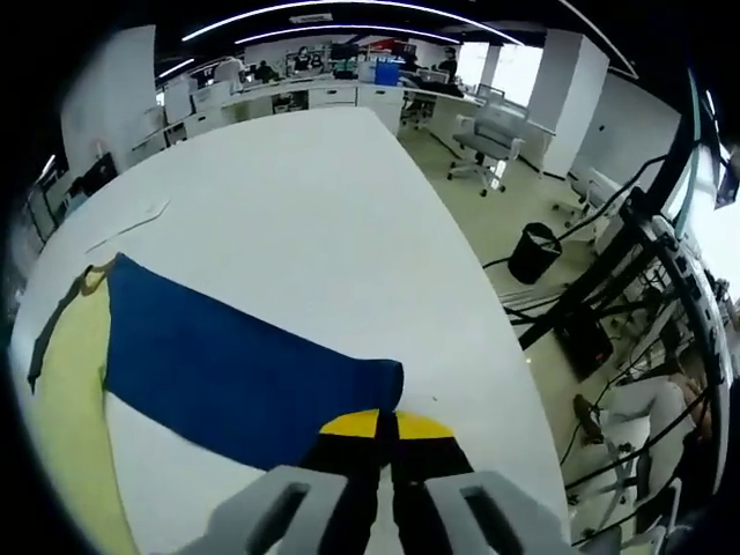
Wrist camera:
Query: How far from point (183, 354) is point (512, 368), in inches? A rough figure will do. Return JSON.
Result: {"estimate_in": 10}
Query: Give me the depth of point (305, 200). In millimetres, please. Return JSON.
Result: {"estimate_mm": 279}
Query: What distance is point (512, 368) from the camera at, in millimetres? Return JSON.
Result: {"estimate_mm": 172}
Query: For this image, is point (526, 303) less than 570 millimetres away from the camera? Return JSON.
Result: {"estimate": false}
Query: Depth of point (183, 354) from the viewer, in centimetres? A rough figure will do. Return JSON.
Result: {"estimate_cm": 14}
